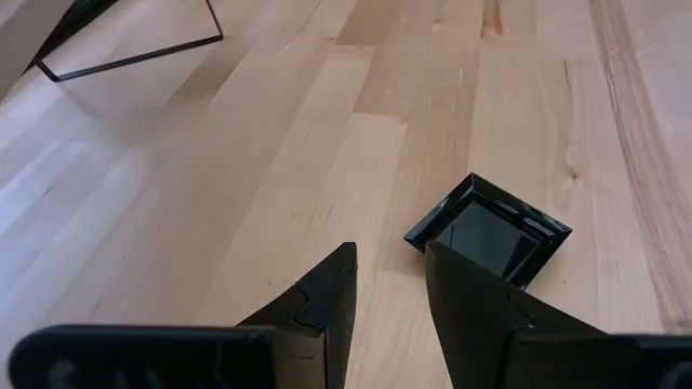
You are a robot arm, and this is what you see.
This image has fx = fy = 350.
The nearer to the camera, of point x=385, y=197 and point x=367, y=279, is point x=367, y=279.
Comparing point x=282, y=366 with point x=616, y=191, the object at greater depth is point x=616, y=191.
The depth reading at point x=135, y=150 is 30 centimeters.
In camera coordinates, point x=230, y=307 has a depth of 20 centimeters.
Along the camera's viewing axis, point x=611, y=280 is 18 centimeters out.
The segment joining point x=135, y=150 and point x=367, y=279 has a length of 24 centimeters.
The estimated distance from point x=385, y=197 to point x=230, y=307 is 12 centimeters.
